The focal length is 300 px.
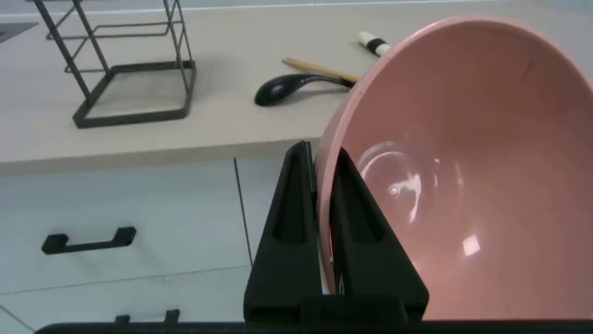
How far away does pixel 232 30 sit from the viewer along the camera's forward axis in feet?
1.997

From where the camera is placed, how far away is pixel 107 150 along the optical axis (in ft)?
0.972

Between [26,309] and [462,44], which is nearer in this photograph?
[462,44]

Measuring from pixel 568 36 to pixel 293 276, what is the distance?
80.5 cm

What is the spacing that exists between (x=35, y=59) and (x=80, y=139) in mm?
289

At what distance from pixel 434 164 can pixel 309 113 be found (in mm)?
195

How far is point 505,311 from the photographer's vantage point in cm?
14.7

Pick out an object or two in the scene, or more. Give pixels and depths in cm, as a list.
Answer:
- pink bowl [463, 167]: 16.9 cm

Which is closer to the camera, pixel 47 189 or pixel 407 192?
pixel 407 192

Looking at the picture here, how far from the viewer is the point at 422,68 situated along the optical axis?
0.131 meters

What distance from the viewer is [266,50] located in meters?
0.513

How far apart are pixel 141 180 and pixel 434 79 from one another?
0.305 meters

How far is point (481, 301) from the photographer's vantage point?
153 millimetres

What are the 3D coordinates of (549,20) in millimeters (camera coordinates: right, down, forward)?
(584, -346, 694)

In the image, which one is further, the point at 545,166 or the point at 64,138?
the point at 64,138

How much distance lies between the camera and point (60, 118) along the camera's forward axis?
0.345 metres

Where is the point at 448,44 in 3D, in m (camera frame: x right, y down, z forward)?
(0.060, -0.050, 0.118)

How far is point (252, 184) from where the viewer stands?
1.153 ft
